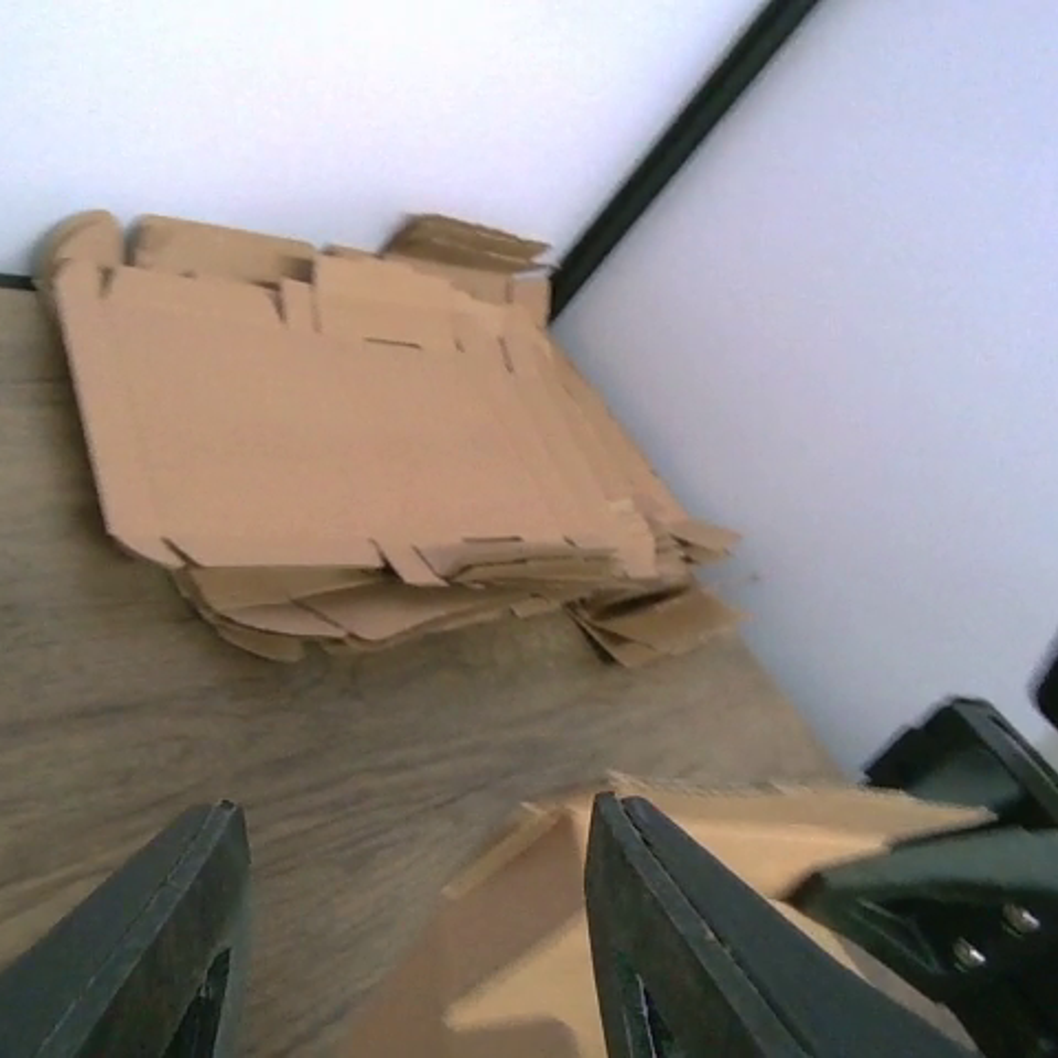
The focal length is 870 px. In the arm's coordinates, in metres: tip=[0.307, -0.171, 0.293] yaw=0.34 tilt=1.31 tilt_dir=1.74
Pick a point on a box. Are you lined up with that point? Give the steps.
Box: pixel (490, 981)
Where the gripper would land if lowered vertically: below the image
Error right in the image ≈ 0.061 m
Error up in the image ≈ 0.021 m
Image right, in the arm's axes = (cos(yaw), sin(yaw)) = (cos(0.34), sin(0.34)) = (0.943, 0.333)
Image up, in the arm's axes = (-sin(yaw), cos(yaw)) = (-0.333, 0.943)
Move = error right × image right + error up × image up = 0.061 × (0.943, 0.333) + 0.021 × (-0.333, 0.943) = (0.051, 0.040) m
Target = tip + move = (0.307, -0.171) + (0.051, 0.040) = (0.358, -0.131) m
Distance to move = √(0.051² + 0.040²) = 0.065 m
Lined up (within 0.02 m)? 0.065 ≥ 0.02, so no
